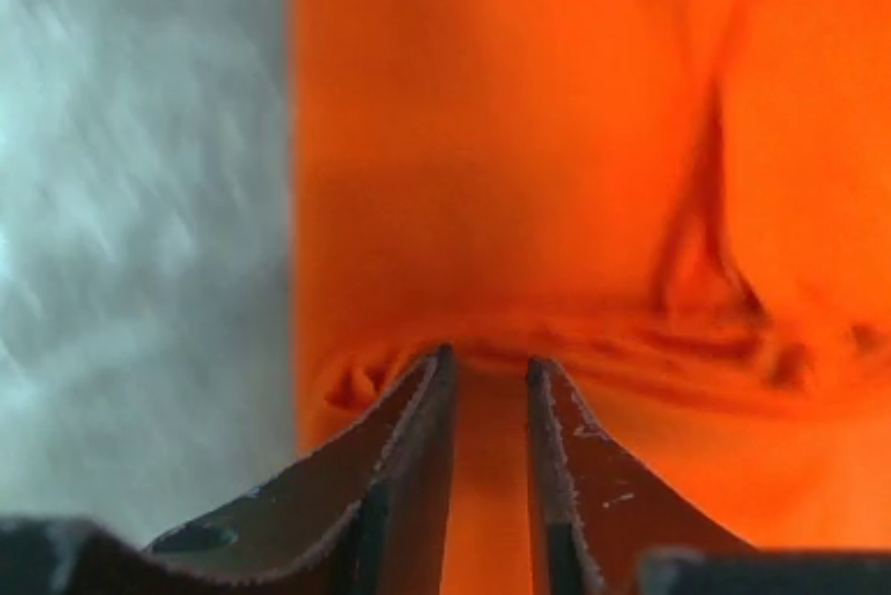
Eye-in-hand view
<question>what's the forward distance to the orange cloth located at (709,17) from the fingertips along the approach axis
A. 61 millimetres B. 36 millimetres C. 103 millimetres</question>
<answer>A</answer>
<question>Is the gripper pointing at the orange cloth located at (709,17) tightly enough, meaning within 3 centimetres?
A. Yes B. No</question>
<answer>B</answer>
